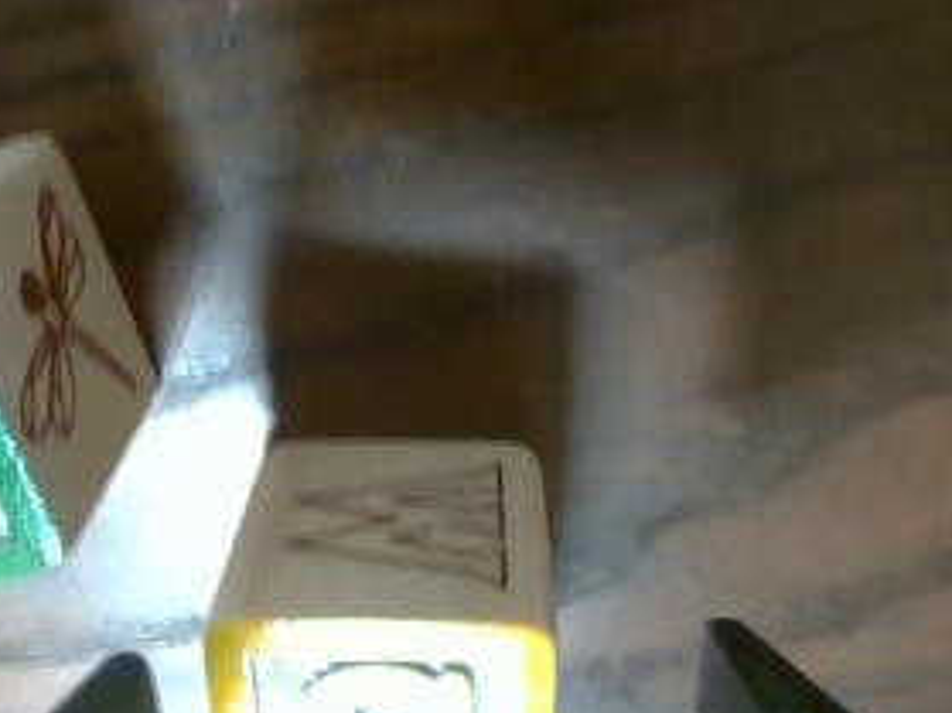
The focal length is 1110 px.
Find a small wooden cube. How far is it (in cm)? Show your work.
Location: (383, 612)
Opposite edges: (209, 663), (554, 663)
Size in pixels = 554 - 209 = 345 px
Real size: about 2.9 cm
Distance from the camera = focal length * real size / size in pixels = 1110 * 2.9 / 345 = 9.3 cm
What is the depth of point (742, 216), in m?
0.107
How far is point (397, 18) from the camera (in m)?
0.101
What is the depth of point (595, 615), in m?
0.127
